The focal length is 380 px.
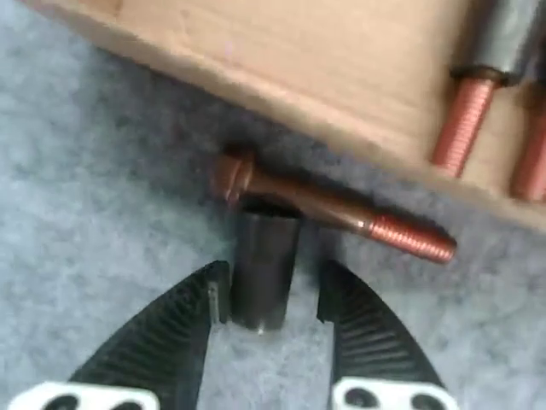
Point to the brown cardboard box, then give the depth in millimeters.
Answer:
[213,43], 119 millimeters

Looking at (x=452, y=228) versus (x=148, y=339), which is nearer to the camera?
(x=148, y=339)

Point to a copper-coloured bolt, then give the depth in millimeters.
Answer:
(328, 208), 114 millimeters

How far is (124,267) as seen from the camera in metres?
0.132

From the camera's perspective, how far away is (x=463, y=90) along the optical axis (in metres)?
0.107

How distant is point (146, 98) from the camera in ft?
0.408

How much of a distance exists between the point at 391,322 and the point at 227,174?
0.060m

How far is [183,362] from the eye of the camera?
85mm

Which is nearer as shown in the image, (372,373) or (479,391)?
(372,373)

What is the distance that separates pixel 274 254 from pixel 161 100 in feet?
0.203

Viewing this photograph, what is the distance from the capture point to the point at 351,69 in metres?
0.117

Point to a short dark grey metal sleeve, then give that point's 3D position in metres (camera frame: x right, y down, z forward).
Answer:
[262, 278], at (-0.005, 0.021, 0.110)

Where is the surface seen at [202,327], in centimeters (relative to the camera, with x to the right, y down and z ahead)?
(-2.1, 3.3, 10.5)

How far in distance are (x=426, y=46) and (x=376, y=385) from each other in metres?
0.094

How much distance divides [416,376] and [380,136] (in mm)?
69

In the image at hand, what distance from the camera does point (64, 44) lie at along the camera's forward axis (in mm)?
124

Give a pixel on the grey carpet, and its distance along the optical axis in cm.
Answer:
[85, 196], 13.0 cm

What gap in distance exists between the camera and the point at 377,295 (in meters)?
0.106

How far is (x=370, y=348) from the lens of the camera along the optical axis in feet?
0.290

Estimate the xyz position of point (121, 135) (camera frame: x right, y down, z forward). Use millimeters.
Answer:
(-52, -23, 126)
